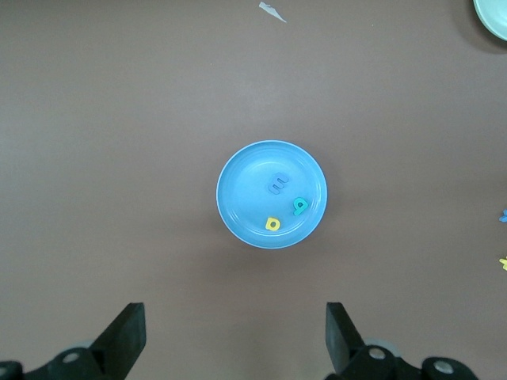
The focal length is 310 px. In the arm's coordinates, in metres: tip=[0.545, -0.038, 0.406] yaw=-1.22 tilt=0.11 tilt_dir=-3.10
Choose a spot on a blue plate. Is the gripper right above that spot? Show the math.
Blue plate: pixel (272, 189)
Spot straight below the gripper: (257, 185)
Gap right in the image: about 0.026 m
Gap up in the image: about -0.007 m
Image right, in the arm's axes = (cos(yaw), sin(yaw)) = (cos(-1.22), sin(-1.22)) = (0.344, -0.939)
Image up, in the arm's axes = (-sin(yaw), cos(yaw)) = (0.939, 0.344)
Move = gap right * image right + gap up * image up = 0.026 * (0.344, -0.939) + (-0.007) * (0.939, 0.344) = (0.002, -0.027) m
Target = tip + move = (0.545, -0.038) + (0.002, -0.027) = (0.547, -0.065) m
Length of the move = sqrt(0.002^2 + (-0.027)^2) = 0.027 m
Lined up (within 0.02 m)? 0.027 >= 0.02, so no
